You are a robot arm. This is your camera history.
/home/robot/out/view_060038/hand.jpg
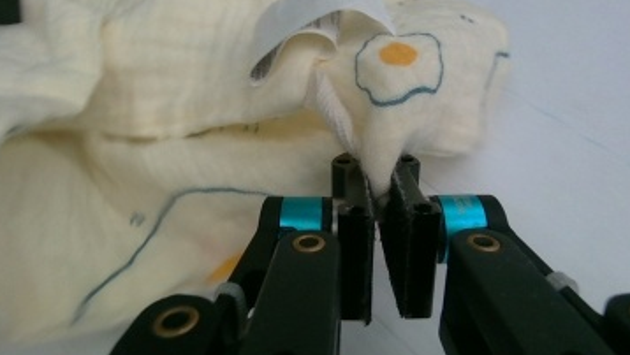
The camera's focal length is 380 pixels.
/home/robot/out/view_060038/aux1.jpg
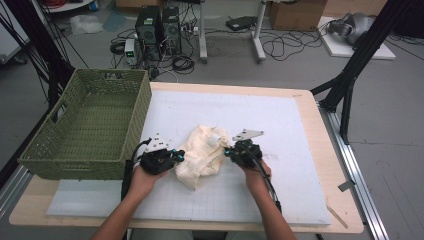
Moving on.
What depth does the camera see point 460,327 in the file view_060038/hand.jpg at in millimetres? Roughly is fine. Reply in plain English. Point 460,327 in the file view_060038/hand.jpg appears at a camera distance of 69 millimeters.
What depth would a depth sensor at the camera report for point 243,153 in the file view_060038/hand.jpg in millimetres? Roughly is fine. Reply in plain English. Along the camera's viewing axis, point 243,153 in the file view_060038/hand.jpg is 127 millimeters out.
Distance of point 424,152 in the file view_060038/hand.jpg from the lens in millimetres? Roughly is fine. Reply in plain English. The depth of point 424,152 in the file view_060038/hand.jpg is 121 millimeters.
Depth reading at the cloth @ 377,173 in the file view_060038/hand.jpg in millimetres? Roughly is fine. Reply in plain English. The range from the camera to the cloth @ 377,173 in the file view_060038/hand.jpg is 94 millimeters.
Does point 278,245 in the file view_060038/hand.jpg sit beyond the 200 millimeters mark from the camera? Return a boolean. false
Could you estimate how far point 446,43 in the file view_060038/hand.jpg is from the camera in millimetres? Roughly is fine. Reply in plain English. Point 446,43 in the file view_060038/hand.jpg lies at roughly 111 millimeters from the camera.
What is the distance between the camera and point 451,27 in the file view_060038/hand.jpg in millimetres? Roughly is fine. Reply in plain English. The z-distance from the camera to point 451,27 in the file view_060038/hand.jpg is 118 millimeters.
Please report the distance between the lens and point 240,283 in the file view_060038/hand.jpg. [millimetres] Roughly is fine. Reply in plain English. Relative to the camera, point 240,283 in the file view_060038/hand.jpg sits at a depth of 69 millimeters.
